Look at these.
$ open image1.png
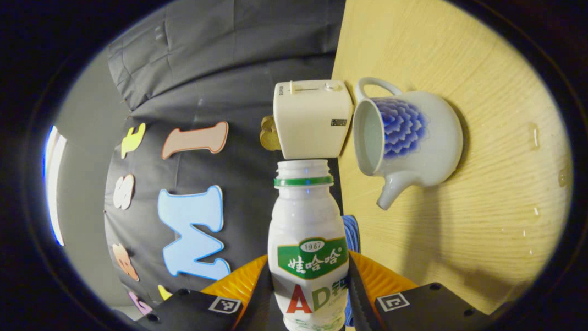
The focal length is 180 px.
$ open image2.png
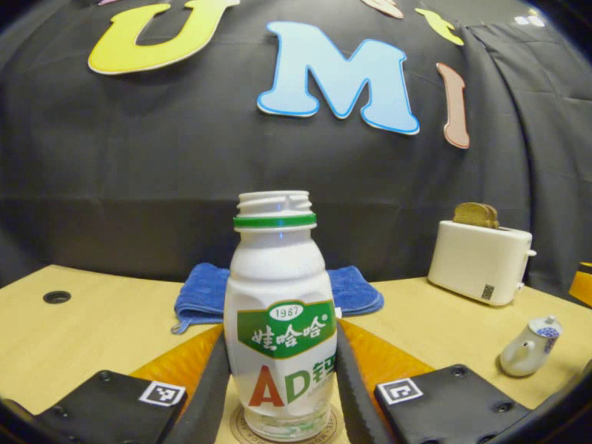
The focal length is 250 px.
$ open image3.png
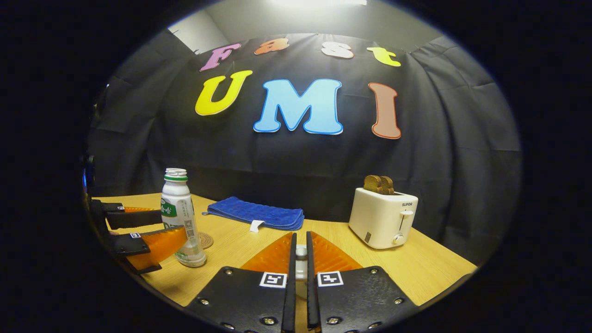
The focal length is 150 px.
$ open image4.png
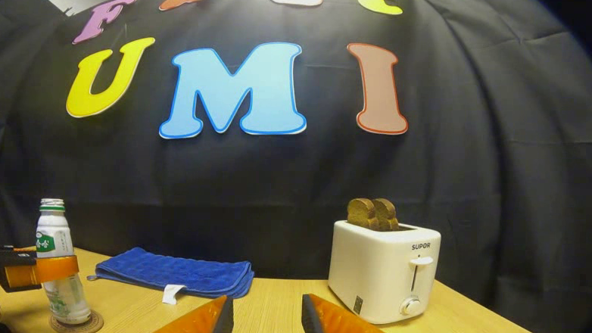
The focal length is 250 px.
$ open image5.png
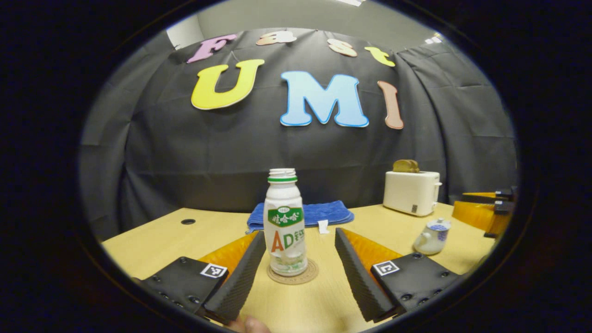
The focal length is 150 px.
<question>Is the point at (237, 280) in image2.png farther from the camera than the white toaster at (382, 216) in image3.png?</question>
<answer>No.</answer>
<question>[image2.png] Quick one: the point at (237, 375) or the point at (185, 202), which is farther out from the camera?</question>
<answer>point at (185, 202)</answer>
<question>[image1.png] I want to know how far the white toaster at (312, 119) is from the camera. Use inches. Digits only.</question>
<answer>13.6</answer>
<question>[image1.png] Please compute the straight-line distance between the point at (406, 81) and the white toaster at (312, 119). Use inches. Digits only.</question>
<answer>8.7</answer>
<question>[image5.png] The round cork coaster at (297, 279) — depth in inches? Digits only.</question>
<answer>6.9</answer>
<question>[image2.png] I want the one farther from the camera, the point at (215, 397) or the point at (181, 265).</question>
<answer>point at (181, 265)</answer>
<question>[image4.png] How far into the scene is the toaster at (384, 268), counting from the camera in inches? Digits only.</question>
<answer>11.1</answer>
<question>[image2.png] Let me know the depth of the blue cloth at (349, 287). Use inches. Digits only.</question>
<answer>17.1</answer>
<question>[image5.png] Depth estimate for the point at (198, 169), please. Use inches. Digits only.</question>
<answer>21.7</answer>
